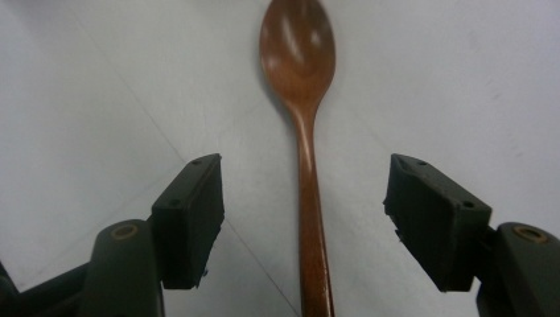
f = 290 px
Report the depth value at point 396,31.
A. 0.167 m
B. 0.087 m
A.

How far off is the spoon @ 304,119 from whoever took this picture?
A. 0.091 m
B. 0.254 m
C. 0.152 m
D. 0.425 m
C.

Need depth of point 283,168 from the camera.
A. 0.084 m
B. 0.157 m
B.

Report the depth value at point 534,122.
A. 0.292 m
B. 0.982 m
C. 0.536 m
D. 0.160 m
D.

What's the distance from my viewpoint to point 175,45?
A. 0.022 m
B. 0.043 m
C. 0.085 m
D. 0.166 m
D.

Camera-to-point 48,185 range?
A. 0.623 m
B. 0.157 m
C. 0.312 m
B.

